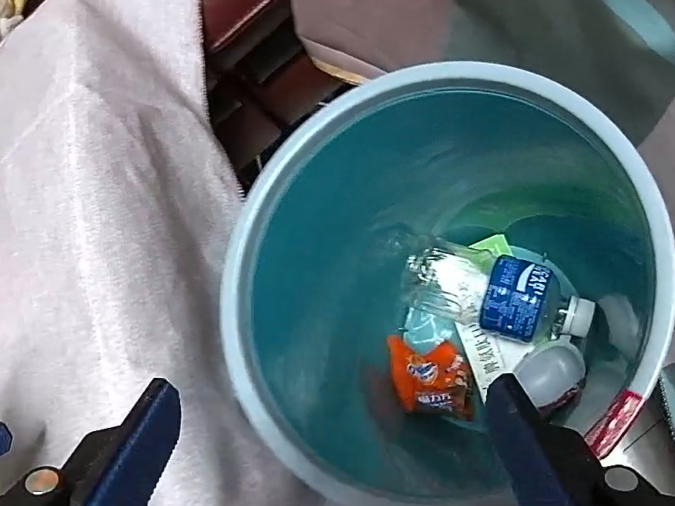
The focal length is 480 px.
If someone looks at a mirrored copy of this photo, which side, left or right, should they search for the plastic bottle near column 512, row 297? left
If the robot kept only the right half of the image, would the plastic bottle near column 512, row 297 still be visible? yes
If you index the photo as a matrix with rows counted from the top, does the orange snack packet near column 434, row 382 sit in a later row than the plastic bottle near column 512, row 297? yes
